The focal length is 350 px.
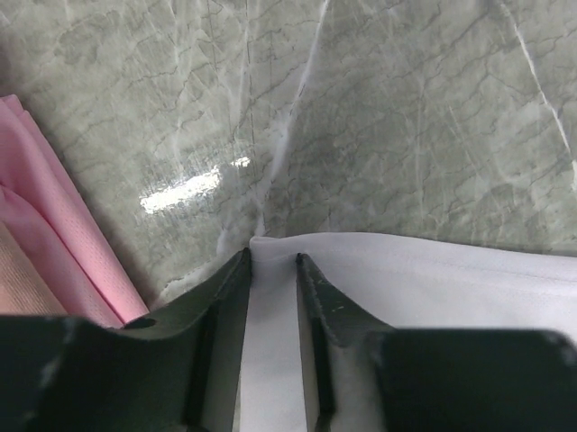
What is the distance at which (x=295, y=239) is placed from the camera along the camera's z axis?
0.152m

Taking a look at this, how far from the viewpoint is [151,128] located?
141 mm

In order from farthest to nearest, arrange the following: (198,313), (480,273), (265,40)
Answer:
(480,273) → (265,40) → (198,313)

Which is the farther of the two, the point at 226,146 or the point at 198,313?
the point at 226,146

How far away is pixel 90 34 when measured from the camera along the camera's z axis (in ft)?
0.436

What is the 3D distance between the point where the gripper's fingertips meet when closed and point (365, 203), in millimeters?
46

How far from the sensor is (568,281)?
158 mm

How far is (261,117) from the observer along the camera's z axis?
14.1 cm

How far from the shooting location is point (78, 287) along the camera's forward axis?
5.20 inches

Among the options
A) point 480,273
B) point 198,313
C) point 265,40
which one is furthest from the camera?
point 480,273

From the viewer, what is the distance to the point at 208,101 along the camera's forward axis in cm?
13.9

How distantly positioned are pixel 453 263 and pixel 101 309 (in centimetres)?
14.9

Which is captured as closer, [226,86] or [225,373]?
[225,373]

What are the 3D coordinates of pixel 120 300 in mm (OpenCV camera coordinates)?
(-67, 33, 141)

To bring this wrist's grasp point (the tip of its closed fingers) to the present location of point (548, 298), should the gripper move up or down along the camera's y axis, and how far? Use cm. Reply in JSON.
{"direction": "down", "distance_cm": 1.9}

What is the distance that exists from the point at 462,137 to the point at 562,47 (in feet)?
0.168

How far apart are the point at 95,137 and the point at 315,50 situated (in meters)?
0.094

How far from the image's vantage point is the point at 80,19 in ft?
0.432

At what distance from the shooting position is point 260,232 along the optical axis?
151 mm

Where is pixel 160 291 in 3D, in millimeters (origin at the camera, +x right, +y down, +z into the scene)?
(-56, 32, 155)

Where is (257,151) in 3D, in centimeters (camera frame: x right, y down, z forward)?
(-1.2, -2.7, 14.4)

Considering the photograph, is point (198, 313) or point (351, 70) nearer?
point (198, 313)

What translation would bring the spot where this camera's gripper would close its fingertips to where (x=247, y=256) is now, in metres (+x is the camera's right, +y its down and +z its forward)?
(-0.010, -0.002, -0.004)

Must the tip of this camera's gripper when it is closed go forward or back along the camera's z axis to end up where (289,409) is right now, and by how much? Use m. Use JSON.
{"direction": "forward", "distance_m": 0.021}

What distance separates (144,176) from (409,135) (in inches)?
4.35

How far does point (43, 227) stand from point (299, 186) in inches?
3.88

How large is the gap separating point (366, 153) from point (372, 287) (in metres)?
0.059
